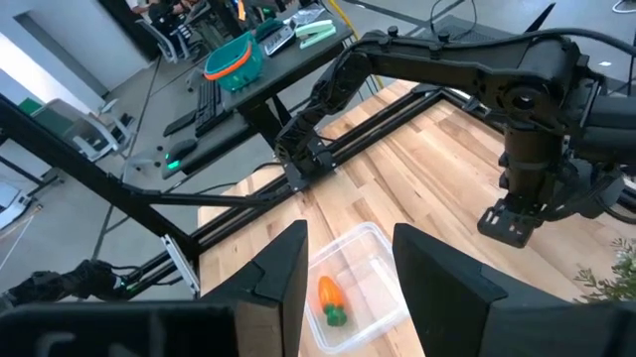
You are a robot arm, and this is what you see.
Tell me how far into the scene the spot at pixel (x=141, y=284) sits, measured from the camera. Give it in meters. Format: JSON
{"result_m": 0.83}
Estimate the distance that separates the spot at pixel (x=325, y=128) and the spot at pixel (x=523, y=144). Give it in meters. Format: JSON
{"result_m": 0.62}
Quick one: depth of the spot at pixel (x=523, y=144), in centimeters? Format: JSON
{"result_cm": 35}
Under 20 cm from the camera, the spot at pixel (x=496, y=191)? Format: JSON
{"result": false}
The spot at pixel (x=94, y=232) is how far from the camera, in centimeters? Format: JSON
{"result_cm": 320}
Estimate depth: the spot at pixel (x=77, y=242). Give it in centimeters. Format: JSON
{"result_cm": 324}
